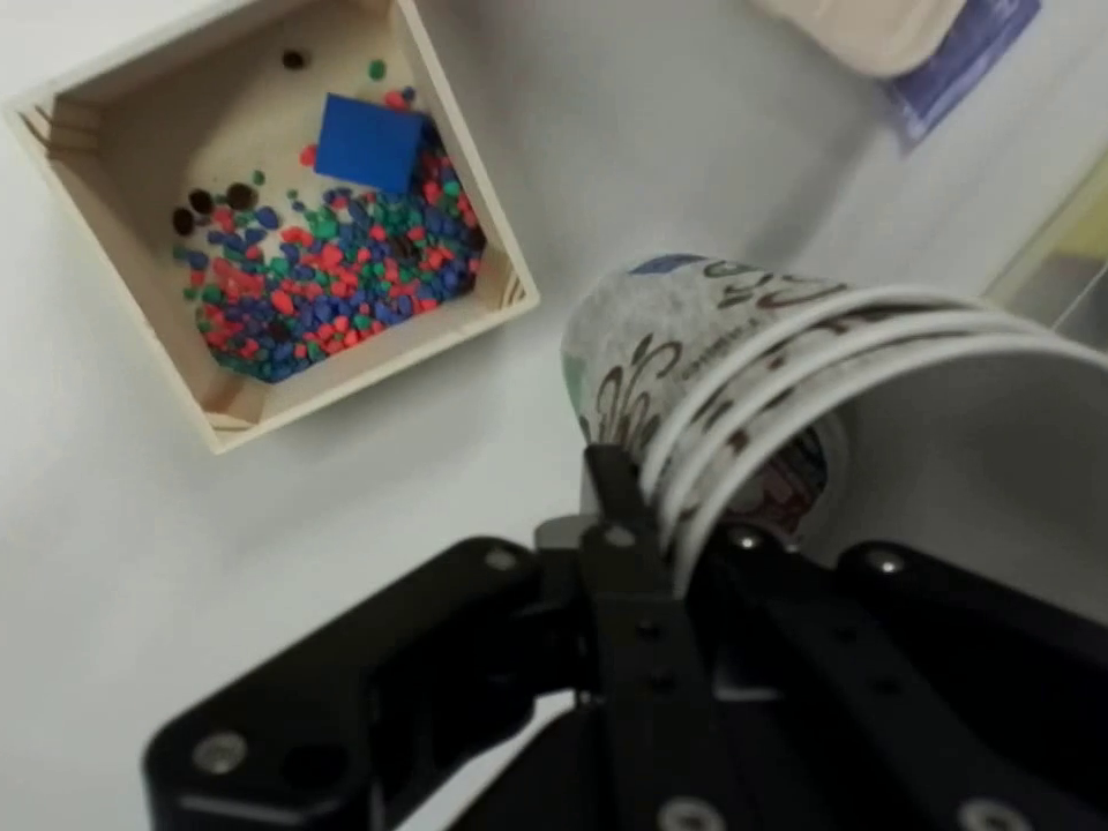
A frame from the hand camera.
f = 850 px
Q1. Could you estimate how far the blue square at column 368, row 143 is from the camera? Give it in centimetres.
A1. Somewhere near 32.1 centimetres.

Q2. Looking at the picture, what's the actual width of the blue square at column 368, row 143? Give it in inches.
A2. That'd be about 1.5 inches.

